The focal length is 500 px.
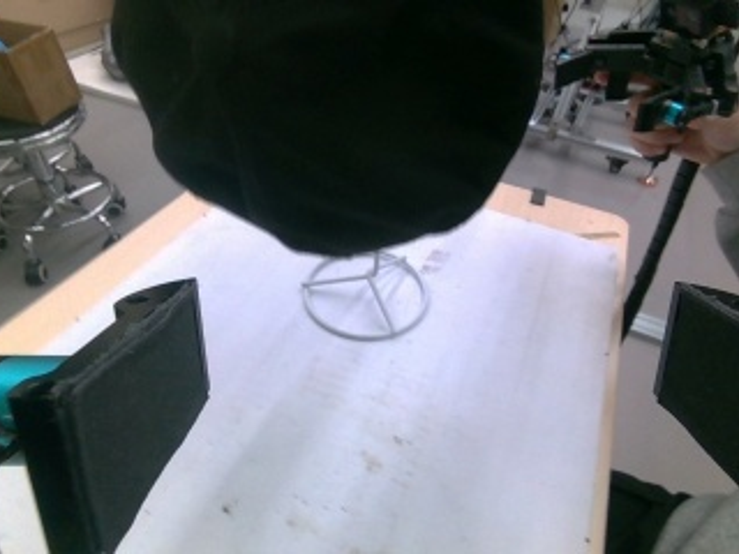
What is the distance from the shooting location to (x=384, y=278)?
57.2cm

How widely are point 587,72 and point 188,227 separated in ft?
1.551

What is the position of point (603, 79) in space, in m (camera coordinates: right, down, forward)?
(0.209, -0.176, 0.439)

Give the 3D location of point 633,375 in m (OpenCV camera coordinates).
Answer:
(0.707, 0.263, 1.319)

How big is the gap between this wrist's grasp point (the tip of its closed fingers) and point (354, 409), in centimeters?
34.8

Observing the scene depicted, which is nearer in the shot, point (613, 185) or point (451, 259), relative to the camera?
point (451, 259)

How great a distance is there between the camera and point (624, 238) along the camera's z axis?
676mm

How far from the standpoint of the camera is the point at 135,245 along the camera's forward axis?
0.590 m

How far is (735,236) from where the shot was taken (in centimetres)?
45.3

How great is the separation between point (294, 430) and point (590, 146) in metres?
2.090

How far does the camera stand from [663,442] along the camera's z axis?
3.831 feet

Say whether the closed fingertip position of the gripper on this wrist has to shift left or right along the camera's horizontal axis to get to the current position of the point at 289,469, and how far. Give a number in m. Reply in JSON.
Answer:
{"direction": "left", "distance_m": 0.076}

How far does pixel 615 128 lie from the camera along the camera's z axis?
2.375 metres

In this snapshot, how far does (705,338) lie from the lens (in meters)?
0.081

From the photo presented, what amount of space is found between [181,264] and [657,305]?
1.464 m

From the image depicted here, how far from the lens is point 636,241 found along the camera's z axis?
1.717 metres

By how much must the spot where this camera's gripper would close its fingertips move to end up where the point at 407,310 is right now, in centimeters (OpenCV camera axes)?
(2.8, 3.0, 42.4)

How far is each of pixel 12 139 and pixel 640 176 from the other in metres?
2.172

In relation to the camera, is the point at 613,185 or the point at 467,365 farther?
the point at 613,185

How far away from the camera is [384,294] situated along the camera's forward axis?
55.3 cm

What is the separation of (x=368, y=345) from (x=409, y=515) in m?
0.169

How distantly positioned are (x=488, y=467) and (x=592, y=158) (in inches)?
81.65

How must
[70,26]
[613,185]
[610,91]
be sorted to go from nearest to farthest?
1. [610,91]
2. [613,185]
3. [70,26]

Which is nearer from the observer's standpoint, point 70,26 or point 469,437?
point 469,437

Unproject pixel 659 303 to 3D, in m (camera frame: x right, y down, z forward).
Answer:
(0.902, 0.083, 1.532)

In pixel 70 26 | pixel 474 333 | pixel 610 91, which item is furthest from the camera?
pixel 70 26

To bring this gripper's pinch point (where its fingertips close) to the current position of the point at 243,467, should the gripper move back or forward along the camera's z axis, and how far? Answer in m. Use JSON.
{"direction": "forward", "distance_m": 0.283}
